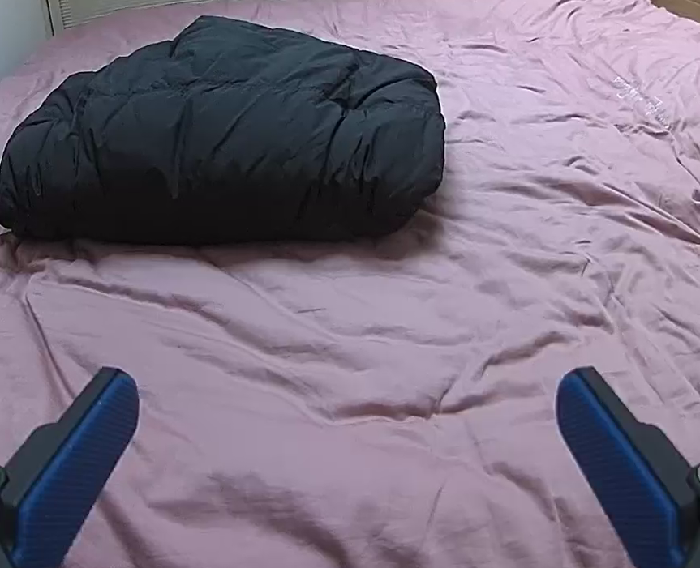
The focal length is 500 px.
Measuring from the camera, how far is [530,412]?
0.358 metres

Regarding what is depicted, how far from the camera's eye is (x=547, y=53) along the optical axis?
98.1 centimetres

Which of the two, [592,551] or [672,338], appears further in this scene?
[672,338]

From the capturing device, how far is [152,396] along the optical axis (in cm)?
36.3

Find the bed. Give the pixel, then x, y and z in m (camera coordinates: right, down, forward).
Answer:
(599, 245), at (0.274, -0.037, 0.500)

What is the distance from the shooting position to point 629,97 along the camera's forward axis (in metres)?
0.778

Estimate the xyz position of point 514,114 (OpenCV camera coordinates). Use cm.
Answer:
(26.7, -26.7, 73.7)

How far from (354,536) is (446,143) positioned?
0.556m

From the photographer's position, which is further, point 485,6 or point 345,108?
point 485,6

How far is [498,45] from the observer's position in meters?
1.033

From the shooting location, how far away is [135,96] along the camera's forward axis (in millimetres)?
496

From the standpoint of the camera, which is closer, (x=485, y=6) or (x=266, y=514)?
(x=266, y=514)

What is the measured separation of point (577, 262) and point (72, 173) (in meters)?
0.540

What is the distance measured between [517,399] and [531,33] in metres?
1.070

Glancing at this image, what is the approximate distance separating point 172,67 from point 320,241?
0.272 metres

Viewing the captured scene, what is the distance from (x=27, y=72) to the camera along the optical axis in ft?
3.489

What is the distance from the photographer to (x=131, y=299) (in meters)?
0.452

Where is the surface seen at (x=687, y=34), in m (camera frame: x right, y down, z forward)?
(0.816, -0.568, 0.876)
